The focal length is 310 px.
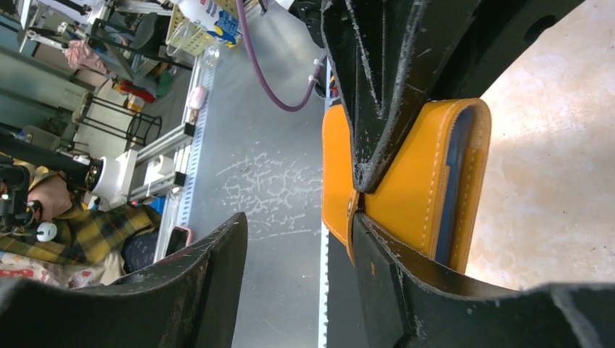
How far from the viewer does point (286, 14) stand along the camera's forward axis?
0.603 metres

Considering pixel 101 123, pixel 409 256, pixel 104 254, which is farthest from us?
pixel 101 123

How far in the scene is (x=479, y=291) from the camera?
6.3 centimetres

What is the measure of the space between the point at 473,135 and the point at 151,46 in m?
2.589

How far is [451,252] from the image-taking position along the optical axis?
10.5 cm

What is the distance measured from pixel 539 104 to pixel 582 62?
1.74 inches

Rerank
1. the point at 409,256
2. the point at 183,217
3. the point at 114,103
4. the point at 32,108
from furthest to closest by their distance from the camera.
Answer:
the point at 32,108 → the point at 114,103 → the point at 183,217 → the point at 409,256

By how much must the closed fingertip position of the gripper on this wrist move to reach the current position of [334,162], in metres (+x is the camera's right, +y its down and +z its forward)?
(0.019, -0.028, 0.023)

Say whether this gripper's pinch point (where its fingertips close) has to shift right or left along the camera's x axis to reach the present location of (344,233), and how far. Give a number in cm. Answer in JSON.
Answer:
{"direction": "right", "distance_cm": 2.3}

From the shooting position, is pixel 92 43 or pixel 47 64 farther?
pixel 47 64

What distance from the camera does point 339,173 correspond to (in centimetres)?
16.7

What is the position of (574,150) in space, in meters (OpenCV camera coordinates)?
(0.215, -0.021, 0.250)

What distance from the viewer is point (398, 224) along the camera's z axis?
11.6cm

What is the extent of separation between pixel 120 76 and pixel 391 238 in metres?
4.122

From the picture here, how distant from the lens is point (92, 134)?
10.662 feet

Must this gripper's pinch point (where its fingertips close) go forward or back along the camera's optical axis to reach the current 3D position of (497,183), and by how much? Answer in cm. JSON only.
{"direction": "forward", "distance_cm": 13.2}

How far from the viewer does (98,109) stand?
3289 mm

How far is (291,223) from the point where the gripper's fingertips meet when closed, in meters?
0.286

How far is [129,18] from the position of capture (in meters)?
2.588

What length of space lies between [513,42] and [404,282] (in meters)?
0.080

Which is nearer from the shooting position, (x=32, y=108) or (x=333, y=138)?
(x=333, y=138)

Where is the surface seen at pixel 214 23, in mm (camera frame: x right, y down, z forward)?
(-195, -319, 652)

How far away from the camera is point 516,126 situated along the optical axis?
28.3 cm

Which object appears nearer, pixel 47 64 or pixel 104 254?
pixel 104 254

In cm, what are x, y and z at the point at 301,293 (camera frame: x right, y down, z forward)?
(-0.8, 14.4, 38.6)

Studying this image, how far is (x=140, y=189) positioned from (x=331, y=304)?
2.042 feet

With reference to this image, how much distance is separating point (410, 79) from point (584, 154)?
0.237 m
